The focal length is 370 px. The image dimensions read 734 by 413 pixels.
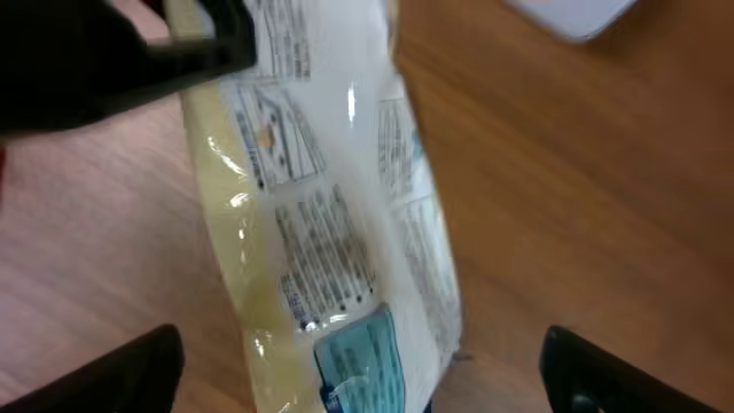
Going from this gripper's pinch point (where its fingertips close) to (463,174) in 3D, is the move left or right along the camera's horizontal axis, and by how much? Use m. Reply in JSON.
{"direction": "right", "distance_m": 0.064}

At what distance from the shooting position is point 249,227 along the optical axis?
0.109 m

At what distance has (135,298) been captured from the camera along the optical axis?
20.0cm

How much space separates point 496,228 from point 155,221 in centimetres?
20.2

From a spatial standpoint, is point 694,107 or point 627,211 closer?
point 627,211

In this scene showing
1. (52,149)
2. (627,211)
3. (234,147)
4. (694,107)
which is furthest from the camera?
(694,107)

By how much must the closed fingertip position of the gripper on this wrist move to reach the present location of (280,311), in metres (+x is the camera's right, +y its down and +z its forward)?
(-0.024, -0.003, 0.016)

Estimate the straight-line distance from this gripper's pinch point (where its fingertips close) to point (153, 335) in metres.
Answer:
0.049

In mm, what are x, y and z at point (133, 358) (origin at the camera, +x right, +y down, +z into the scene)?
(-46, 31, 74)

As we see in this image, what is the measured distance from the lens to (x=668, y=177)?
0.845 ft

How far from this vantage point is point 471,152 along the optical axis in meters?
0.241

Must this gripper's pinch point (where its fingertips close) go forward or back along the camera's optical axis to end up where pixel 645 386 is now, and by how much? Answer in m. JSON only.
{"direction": "back", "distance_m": 0.032}

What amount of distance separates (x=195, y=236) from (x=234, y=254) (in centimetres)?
11.6

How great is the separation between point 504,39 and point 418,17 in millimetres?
63

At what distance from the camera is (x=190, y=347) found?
7.86 inches

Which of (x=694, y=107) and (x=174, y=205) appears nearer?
(x=174, y=205)

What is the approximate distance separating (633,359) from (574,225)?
0.296ft

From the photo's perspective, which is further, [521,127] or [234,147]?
[521,127]

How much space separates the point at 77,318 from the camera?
19.5 centimetres

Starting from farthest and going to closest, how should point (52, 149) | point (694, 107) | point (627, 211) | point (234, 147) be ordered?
point (694, 107)
point (627, 211)
point (52, 149)
point (234, 147)

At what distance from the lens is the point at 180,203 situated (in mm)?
212

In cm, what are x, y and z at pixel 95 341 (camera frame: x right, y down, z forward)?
(-14.1, 7.2, 19.4)

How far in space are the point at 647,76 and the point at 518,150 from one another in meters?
0.122

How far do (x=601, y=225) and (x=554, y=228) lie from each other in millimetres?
34

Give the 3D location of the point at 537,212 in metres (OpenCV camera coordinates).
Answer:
(0.112, 0.005, 0.240)

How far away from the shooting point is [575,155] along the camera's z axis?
250mm

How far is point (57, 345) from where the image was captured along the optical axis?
191mm
